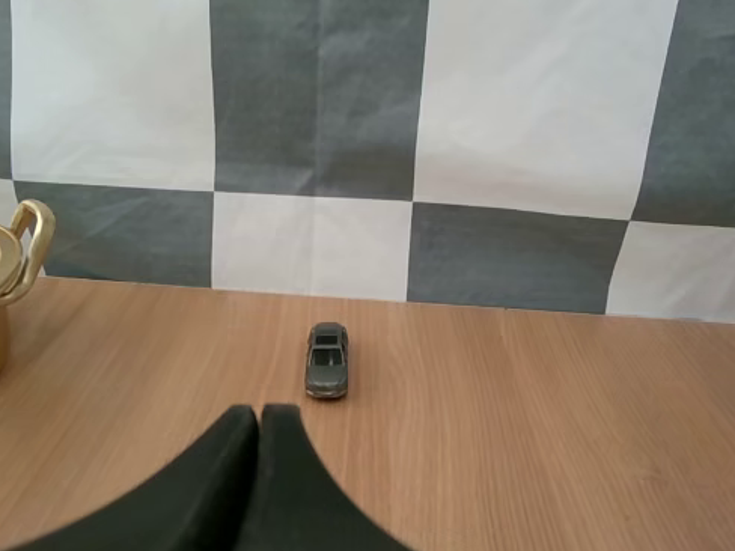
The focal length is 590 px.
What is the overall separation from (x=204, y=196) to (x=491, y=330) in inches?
9.67

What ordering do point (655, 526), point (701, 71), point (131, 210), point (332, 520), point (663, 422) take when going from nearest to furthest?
point (332, 520) < point (655, 526) < point (663, 422) < point (701, 71) < point (131, 210)

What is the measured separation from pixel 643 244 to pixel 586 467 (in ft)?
0.65

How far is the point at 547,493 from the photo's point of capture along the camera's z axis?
1.004ft

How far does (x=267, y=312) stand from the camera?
0.44 metres

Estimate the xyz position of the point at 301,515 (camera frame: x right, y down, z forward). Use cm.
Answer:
(-0.8, 3.0, 7.2)

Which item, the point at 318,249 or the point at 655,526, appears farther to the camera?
the point at 318,249

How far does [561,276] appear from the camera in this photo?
0.46 m

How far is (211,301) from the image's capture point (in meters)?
0.45

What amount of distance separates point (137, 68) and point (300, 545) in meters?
0.44

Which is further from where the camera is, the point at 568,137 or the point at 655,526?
the point at 568,137

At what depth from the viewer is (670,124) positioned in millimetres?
410

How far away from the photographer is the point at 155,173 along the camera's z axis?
0.45 m

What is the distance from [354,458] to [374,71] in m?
0.27

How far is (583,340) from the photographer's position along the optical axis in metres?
0.44

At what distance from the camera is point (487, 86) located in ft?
1.37

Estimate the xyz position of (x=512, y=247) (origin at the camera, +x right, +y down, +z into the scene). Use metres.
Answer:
(0.111, -0.022, 0.459)

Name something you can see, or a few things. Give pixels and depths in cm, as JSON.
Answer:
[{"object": "car", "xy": [324, 362], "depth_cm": 36.3}]
